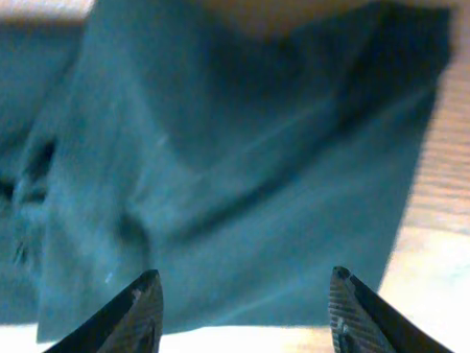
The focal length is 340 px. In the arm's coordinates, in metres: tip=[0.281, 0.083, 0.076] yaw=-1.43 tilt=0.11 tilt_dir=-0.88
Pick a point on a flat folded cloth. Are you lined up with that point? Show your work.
Flat folded cloth: pixel (247, 162)
Spot straight below the gripper: (227, 176)
Gap right in the image ≈ 0.009 m
Gap up in the image ≈ 0.009 m
Image right, in the arm's axes = (cos(yaw), sin(yaw)) = (cos(-1.43), sin(-1.43)) = (0.140, -0.990)
Image up, in the arm's axes = (-sin(yaw), cos(yaw)) = (0.990, 0.140)
Move = gap right × image right + gap up × image up = 0.009 × (0.140, -0.990) + 0.009 × (0.990, 0.140) = (0.010, -0.008) m
Target = tip + move = (0.281, 0.083) + (0.010, -0.008) = (0.291, 0.075) m
Length of the move = √(0.010² + (-0.008)²) = 0.013 m
Lined up (within 0.02 m)? 0.013 < 0.02, so yes
